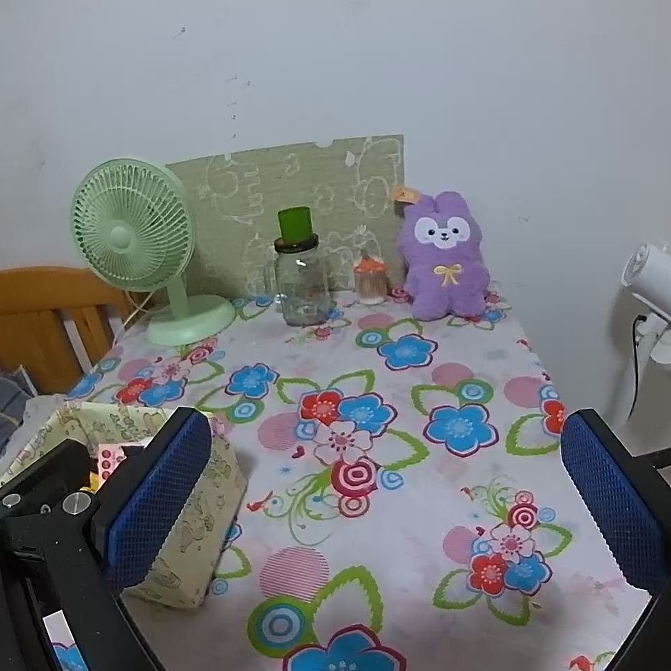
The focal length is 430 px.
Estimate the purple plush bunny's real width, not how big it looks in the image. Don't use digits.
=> Thirteen centimetres
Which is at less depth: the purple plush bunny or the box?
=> The box
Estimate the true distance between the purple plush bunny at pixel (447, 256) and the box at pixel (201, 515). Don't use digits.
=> Fifty-two centimetres
